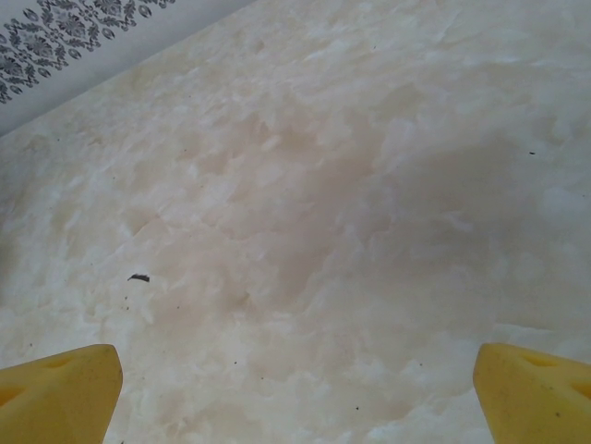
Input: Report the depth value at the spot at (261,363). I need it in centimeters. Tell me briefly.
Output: The spot at (261,363) lies at roughly 22.2 centimeters from the camera.
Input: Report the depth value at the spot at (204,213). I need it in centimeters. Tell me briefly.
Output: The spot at (204,213) lies at roughly 29.9 centimeters from the camera.
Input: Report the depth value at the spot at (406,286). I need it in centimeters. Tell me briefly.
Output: The spot at (406,286) lies at roughly 20.4 centimeters from the camera.
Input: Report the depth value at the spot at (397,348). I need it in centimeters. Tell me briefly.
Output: The spot at (397,348) lies at roughly 19.3 centimeters from the camera.
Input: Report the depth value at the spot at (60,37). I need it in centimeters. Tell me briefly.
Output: The spot at (60,37) lies at roughly 44.3 centimeters from the camera.
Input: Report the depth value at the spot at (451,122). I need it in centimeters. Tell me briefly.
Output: The spot at (451,122) lies at roughly 23.5 centimeters from the camera.
